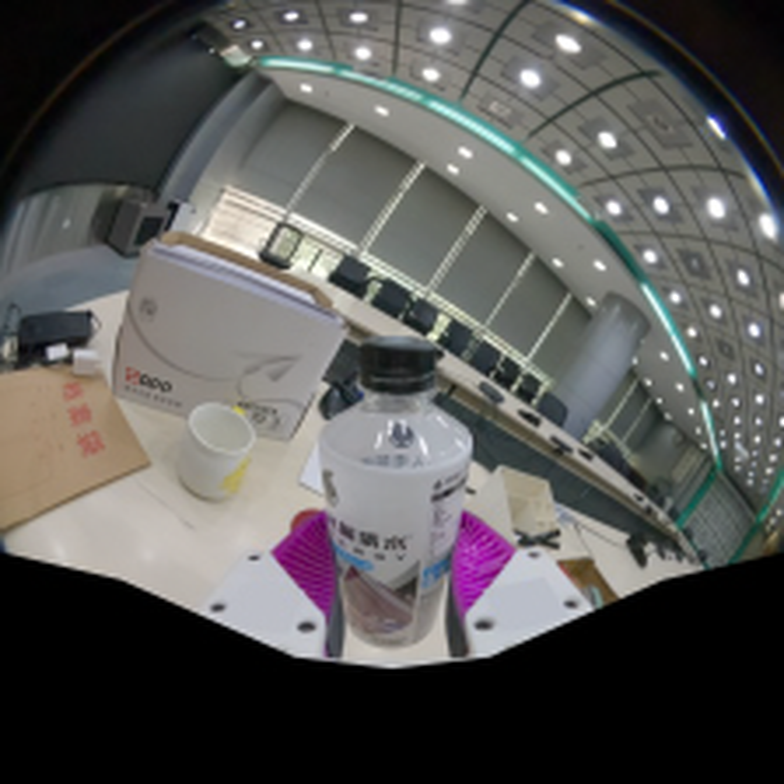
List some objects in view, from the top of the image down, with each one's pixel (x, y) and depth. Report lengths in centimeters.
black office chair: [348, 274]; 432.7 cm
black office chair: [390, 295]; 458.1 cm
black office chair: [421, 316]; 492.5 cm
white cardboard box: [201, 320]; 31.4 cm
black office chair: [453, 337]; 510.2 cm
black office chair: [484, 358]; 531.9 cm
black office chair: [505, 372]; 579.6 cm
black office chair: [526, 390]; 600.6 cm
black office chair: [554, 411]; 346.2 cm
white cup: [215, 449]; 27.0 cm
black office chair: [607, 449]; 342.8 cm
beige open box: [512, 498]; 59.7 cm

